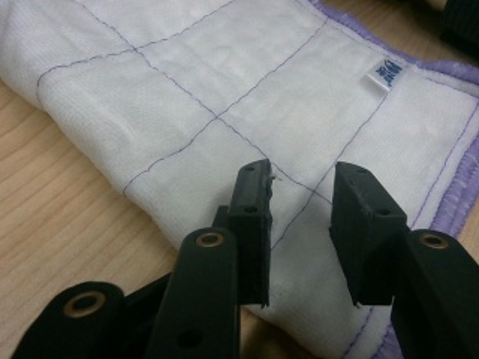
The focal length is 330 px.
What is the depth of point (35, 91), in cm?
9.5
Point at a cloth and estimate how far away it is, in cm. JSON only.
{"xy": [187, 87], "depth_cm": 13.1}
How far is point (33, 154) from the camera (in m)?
0.112
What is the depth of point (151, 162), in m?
0.094
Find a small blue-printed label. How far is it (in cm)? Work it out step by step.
Pixel: (385, 72)
Edges: (376, 66), (396, 80)
Size in pixels = sqrt((396 - 376)^2 + (80 - 66)^2) = 24 px
Real size: about 1.1 cm
Distance from the camera = focal length * real size / size in pixels = 330 * 1.1 / 24 = 15.1 cm
